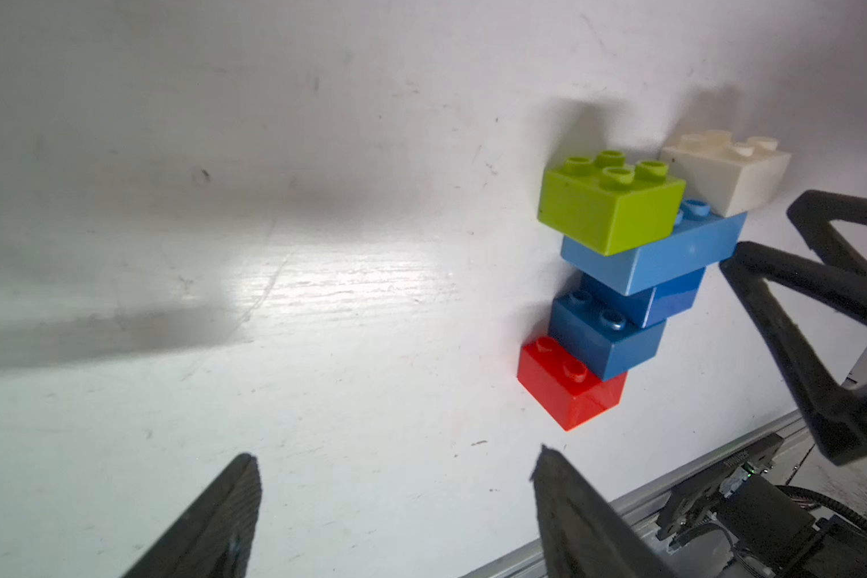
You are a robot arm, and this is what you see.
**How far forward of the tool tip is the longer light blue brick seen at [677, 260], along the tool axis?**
~62 mm

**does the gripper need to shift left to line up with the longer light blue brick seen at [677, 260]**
No

